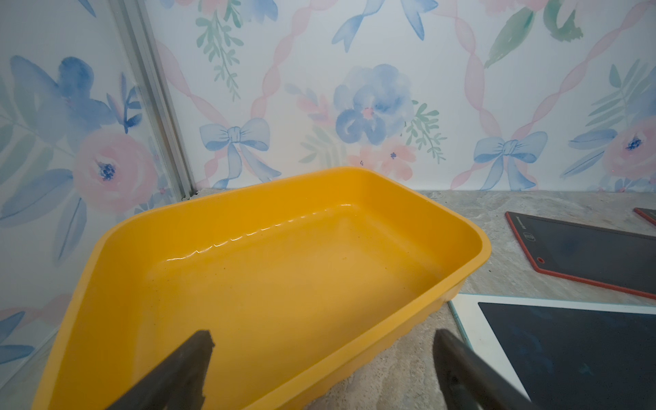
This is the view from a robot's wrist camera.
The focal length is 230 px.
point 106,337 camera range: 0.179 m.
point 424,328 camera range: 0.223 m.
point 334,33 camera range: 0.398 m.
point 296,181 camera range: 0.350 m.
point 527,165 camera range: 0.496 m.
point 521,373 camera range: 0.188 m.
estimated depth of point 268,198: 0.336 m.
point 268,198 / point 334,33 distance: 0.295 m.
